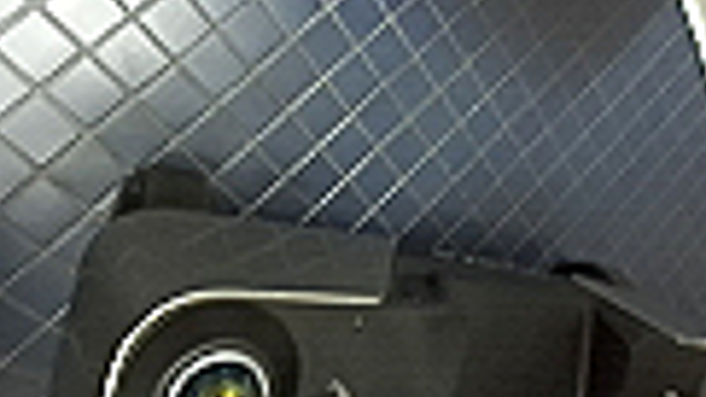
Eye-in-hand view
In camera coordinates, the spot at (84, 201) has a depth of 51.3 centimeters.
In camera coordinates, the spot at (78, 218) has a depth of 51.4 centimeters.
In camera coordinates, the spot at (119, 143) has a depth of 51.2 centimeters.
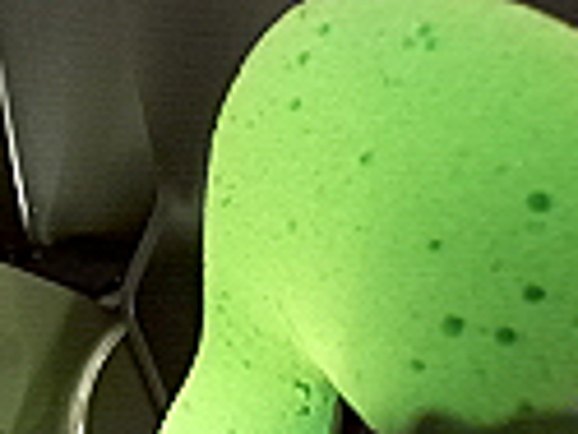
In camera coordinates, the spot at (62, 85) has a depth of 30.1 centimeters.
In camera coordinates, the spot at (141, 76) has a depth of 21.9 centimeters.
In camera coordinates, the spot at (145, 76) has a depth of 21.8 centimeters.
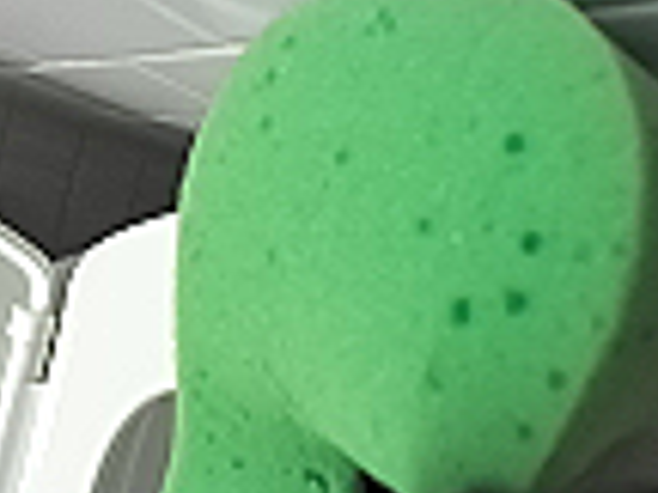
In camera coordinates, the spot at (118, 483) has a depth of 31.2 centimeters.
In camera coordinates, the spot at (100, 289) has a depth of 29.9 centimeters.
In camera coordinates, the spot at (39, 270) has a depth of 32.2 centimeters.
